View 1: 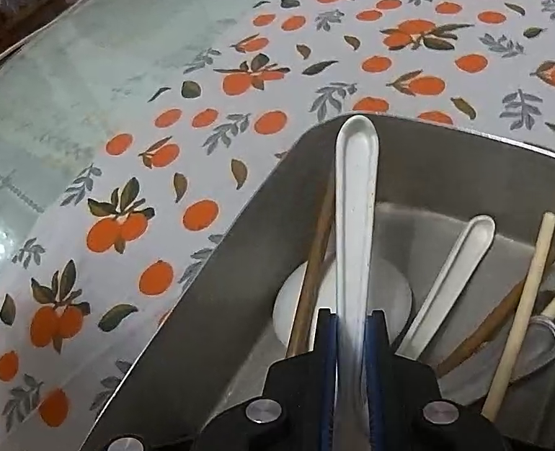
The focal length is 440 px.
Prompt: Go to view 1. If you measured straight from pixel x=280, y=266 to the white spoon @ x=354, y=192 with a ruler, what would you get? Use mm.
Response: 57

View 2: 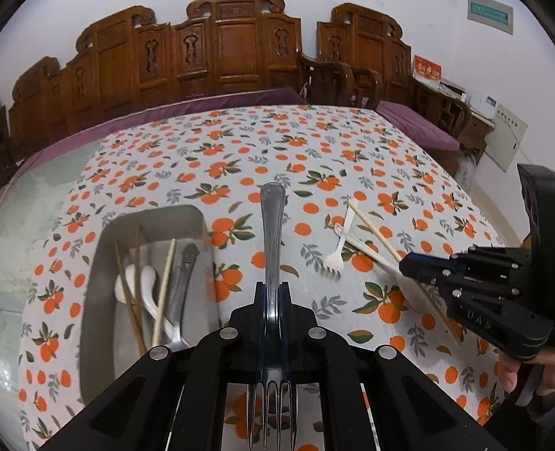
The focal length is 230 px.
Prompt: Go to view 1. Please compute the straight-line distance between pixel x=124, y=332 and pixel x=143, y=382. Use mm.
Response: 82

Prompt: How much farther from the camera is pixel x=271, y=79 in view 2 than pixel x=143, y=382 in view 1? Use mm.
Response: 916

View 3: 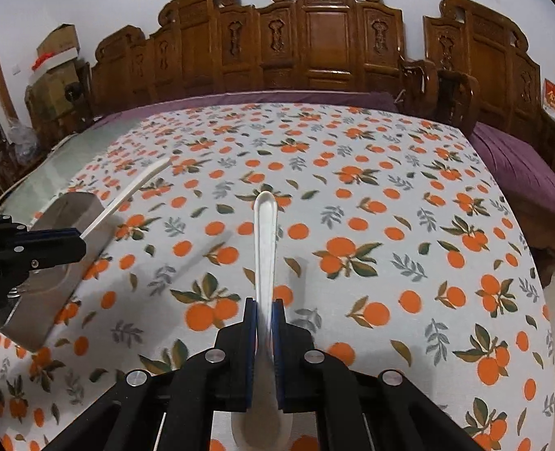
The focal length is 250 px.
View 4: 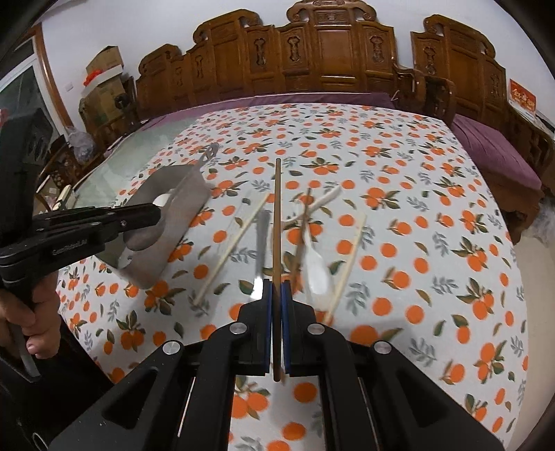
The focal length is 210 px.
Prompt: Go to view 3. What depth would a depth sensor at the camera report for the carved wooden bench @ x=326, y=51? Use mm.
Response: 951

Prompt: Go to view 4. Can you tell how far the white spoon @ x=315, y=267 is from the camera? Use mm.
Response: 218

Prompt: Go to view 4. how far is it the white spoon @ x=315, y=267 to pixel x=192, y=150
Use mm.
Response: 453

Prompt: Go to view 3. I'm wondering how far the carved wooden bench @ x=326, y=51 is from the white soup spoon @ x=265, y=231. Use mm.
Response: 1172

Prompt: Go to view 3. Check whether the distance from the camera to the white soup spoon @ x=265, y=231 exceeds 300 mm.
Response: No.

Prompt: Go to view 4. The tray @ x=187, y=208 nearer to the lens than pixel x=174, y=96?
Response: Yes.

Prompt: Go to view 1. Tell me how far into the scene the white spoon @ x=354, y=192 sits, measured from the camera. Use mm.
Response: 137

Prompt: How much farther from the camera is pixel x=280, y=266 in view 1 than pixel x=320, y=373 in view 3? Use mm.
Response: 114

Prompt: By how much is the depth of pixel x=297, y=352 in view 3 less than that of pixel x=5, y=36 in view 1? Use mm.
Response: 1171

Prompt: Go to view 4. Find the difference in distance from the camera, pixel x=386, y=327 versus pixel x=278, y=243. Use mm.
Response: 33

